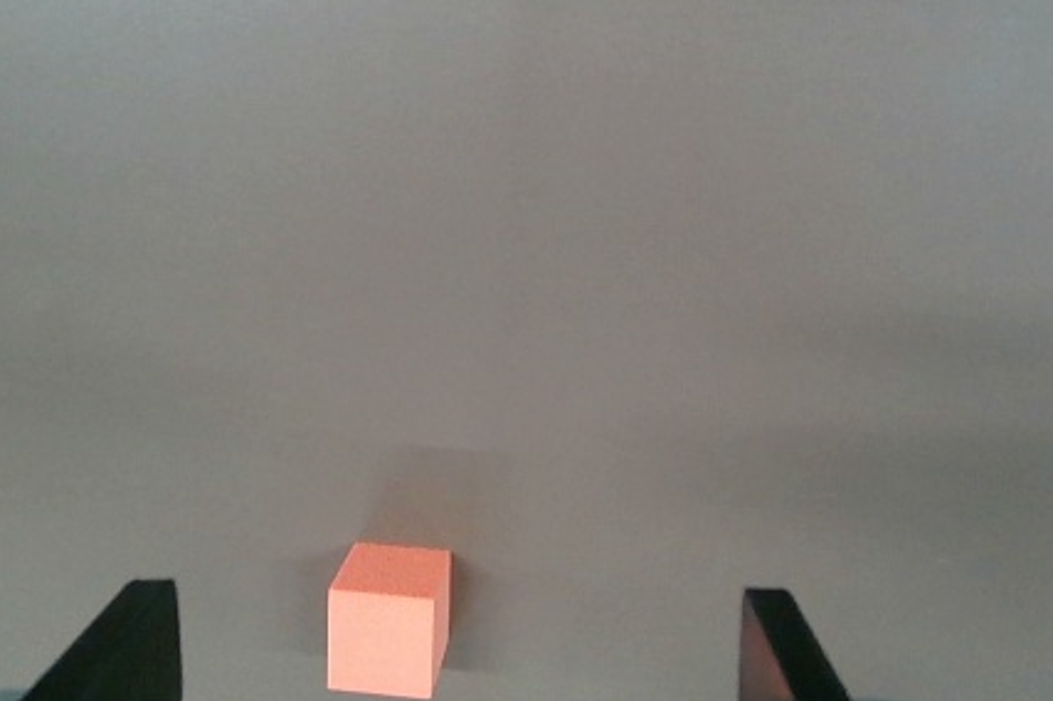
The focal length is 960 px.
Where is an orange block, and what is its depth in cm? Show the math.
Pixel: (390, 588)
Opposite edges: (383, 693), (392, 545)
Size in the image = sqrt((392 - 383)**2 + (693 - 545)**2) = 148 px
Physical size ~ 8.3 cm
Distance = focal length * physical size / size in the image = 960 * 8.3 / 148 = 53.8 cm
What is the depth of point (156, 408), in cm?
58.1
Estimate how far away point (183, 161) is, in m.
0.550
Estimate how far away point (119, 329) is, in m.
0.572
